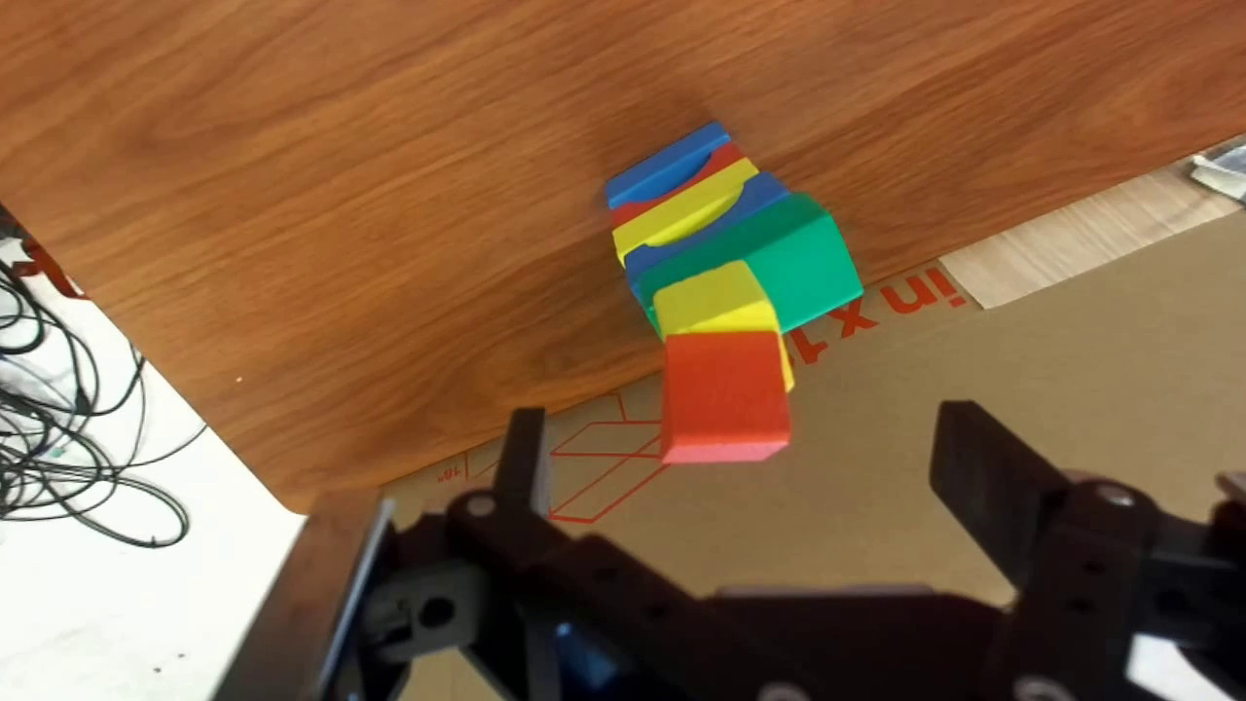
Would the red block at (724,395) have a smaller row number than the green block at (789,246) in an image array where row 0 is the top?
no
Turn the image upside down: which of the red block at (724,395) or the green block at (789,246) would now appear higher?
the red block
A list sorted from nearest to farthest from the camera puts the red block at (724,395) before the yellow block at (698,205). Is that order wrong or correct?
correct
